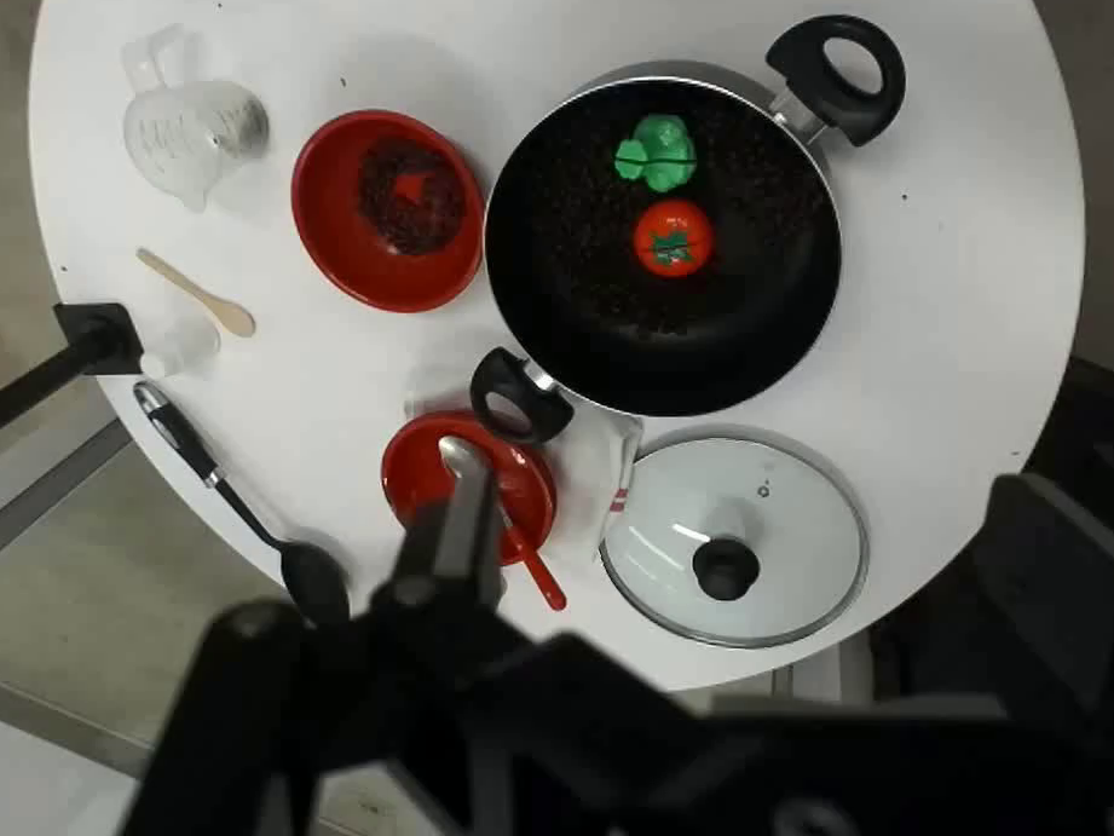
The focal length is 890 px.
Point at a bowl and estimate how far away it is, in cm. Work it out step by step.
Pixel: (330, 225)
Endpoints: (387, 110), (387, 310)
Size in pixels = 310 - 110 = 200 px
Physical size ≈ 16.2 cm
Distance from the camera = focal length · physical size / size in pixels = 890 · 16.2 / 200 = 72.1 cm
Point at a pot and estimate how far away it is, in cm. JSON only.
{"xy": [669, 351], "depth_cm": 70.6}
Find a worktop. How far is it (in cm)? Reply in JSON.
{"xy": [934, 363], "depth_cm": 67.0}
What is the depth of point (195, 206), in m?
0.78
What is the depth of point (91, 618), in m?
2.18
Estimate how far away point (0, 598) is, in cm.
222.4
